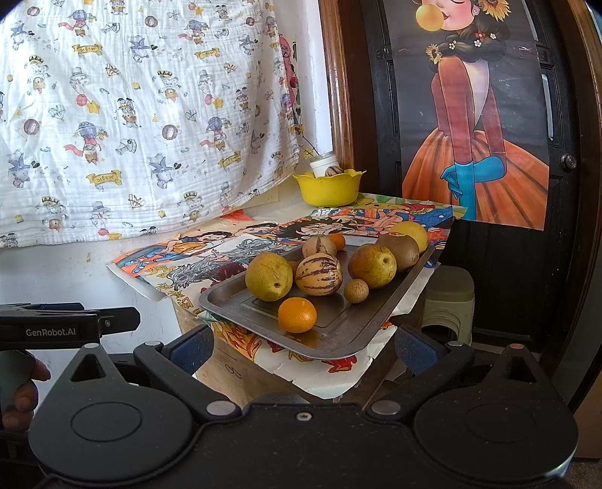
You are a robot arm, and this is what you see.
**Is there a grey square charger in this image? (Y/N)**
N

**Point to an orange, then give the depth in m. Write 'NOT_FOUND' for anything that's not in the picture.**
(298, 314), 0.245 meters

